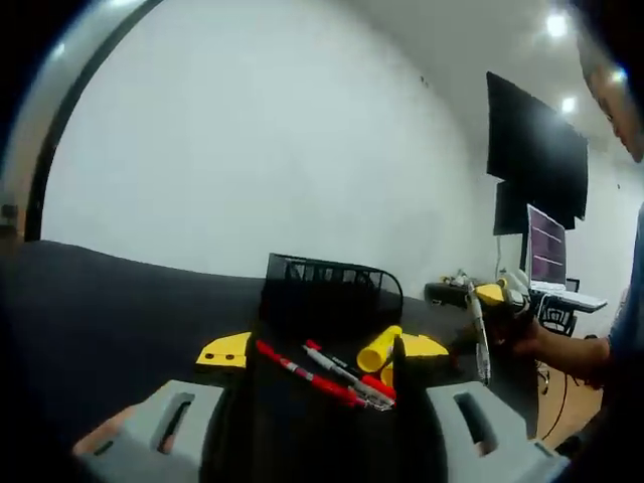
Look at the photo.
spatial distance the spot at pixel (459,154) to the spot at pixel (426,142) (centimetres): 64.1
the spot at pixel (178,342) z-depth (centimetres): 16.2
the spot at pixel (184,277) depth from viewpoint (centimetres): 41.0
depth of the spot at pixel (426,142) (centimetres): 115.7
the spot at pixel (460,317) camera range (centimetres): 45.0
estimated depth of the spot at pixel (200,284) (centimetres): 39.7
